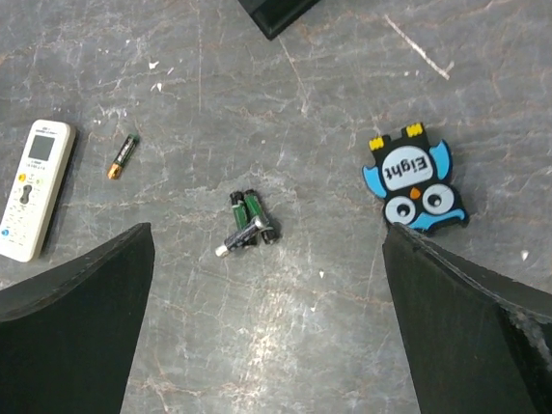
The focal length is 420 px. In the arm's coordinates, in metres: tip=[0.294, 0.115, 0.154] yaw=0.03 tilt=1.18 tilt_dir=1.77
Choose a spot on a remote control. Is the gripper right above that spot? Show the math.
Remote control: at (43, 162)
Going straight down, the gripper lands at: (351, 259)
Gap right in the image ≈ -0.274 m
Gap up in the image ≈ 0.094 m
Image right, in the arm's axes = (cos(yaw), sin(yaw)) = (cos(0.03), sin(0.03)) = (1.000, 0.030)
Image up, in the arm's axes = (-sin(yaw), cos(yaw)) = (-0.030, 1.000)
Move = gap right × image right + gap up × image up = -0.274 × (1.000, 0.030) + 0.094 × (-0.030, 1.000) = (-0.277, 0.086) m
New position = tip + move = (0.294, 0.115) + (-0.277, 0.086) = (0.017, 0.201) m
Distance to move = √((-0.277)² + 0.086²) = 0.290 m
Lined up (within 0.02 m)? 0.290 ≥ 0.02, so no
